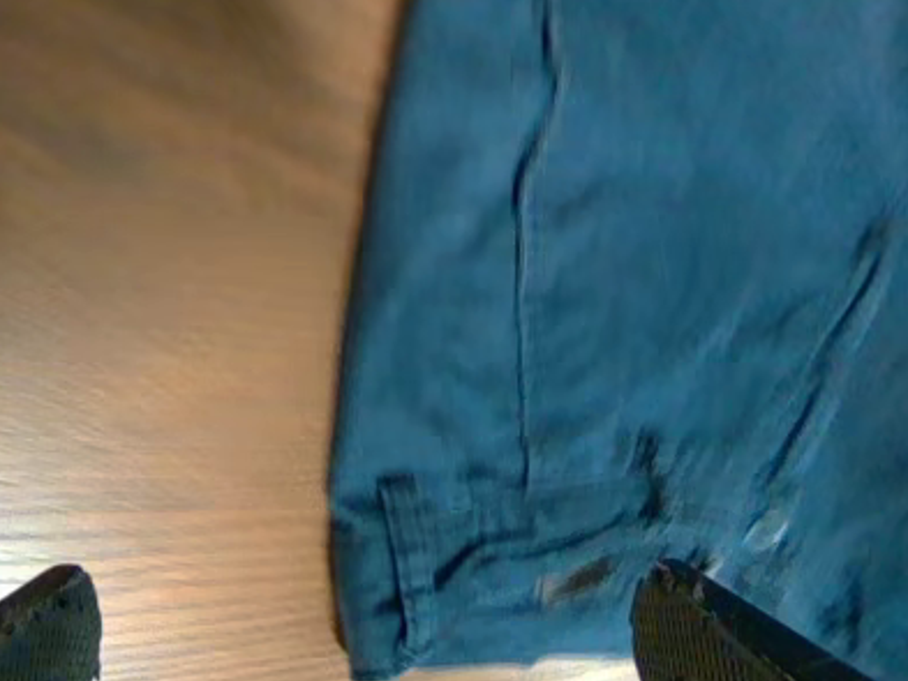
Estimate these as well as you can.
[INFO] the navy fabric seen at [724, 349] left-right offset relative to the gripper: Right by 145 mm
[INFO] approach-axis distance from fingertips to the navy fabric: 200 mm
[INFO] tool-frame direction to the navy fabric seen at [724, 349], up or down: Down
